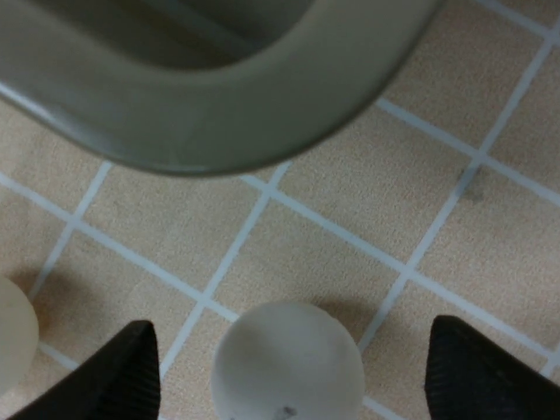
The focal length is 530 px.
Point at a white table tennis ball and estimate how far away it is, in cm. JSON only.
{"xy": [286, 375], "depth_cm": 12.2}
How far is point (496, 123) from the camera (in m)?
0.15
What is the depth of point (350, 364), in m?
0.13
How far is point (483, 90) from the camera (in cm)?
15.3
